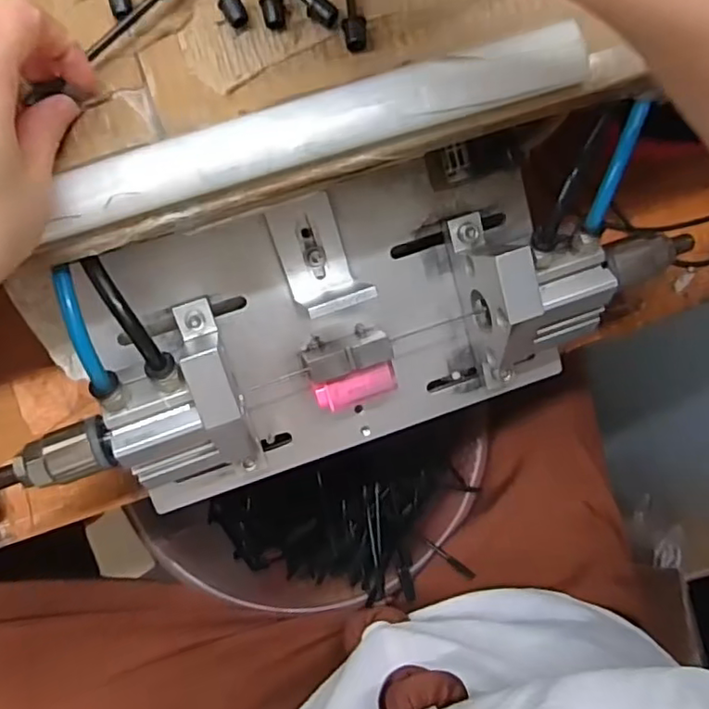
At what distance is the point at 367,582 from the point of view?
0.555 m

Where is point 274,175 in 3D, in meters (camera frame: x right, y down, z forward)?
(-0.036, -0.080, 0.272)

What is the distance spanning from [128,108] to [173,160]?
4.1cm

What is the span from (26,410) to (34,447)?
0.086 m

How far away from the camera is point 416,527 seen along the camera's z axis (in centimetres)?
58.3

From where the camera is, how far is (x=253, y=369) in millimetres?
370

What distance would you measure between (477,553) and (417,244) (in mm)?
309

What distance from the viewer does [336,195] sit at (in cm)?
35.6

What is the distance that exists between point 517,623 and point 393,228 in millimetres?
312

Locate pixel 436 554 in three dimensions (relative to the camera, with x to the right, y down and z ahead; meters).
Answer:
(0.075, 0.185, 0.562)

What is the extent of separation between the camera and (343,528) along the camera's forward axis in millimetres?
560

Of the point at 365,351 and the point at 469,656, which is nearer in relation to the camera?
the point at 365,351

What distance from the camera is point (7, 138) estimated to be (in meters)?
0.209

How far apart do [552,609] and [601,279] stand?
0.282 m

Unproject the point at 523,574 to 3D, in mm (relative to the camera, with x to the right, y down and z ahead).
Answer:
(143, 186, 518)

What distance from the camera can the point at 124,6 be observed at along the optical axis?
0.268 m

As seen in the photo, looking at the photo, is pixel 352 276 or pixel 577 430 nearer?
pixel 352 276

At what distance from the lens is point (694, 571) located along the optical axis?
709mm

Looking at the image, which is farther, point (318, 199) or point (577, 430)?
point (577, 430)

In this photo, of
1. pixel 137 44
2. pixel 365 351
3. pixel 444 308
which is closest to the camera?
pixel 137 44

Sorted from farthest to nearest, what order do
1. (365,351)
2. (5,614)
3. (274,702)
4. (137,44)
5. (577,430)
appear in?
(577,430)
(274,702)
(5,614)
(365,351)
(137,44)

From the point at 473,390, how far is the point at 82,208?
0.254 m

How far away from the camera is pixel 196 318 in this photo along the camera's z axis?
13.32 inches
